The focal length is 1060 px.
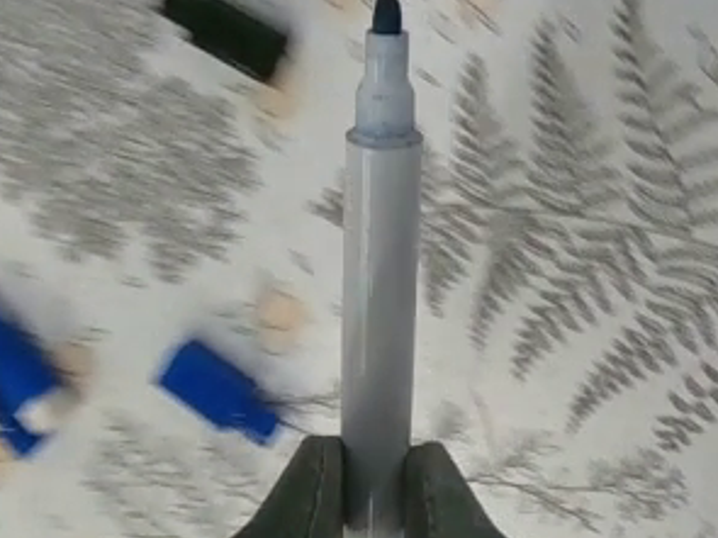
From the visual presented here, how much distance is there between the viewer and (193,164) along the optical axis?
27.0 centimetres

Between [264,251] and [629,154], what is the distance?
92 mm

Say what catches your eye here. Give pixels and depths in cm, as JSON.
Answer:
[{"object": "black cap", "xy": [225, 32], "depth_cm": 25.3}]

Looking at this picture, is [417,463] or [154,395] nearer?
[417,463]

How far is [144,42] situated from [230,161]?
0.121 feet

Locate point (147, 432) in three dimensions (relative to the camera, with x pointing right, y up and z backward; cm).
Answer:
(-5.7, -4.4, -28.3)

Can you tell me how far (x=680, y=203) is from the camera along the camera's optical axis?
0.241 metres

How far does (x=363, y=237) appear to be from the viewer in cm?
12.7

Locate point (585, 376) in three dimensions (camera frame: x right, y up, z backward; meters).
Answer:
(0.054, -0.026, -0.251)

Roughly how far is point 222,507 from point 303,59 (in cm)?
11.9

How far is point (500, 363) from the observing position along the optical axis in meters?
0.256

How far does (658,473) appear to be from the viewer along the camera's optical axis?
24.9cm

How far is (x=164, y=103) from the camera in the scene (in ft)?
0.885

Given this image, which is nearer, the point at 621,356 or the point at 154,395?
the point at 621,356

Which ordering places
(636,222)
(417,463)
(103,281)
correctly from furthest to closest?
(103,281) > (636,222) > (417,463)

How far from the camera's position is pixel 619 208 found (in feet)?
0.801

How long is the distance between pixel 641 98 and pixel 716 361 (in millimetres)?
63

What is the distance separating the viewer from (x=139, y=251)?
27.7 centimetres
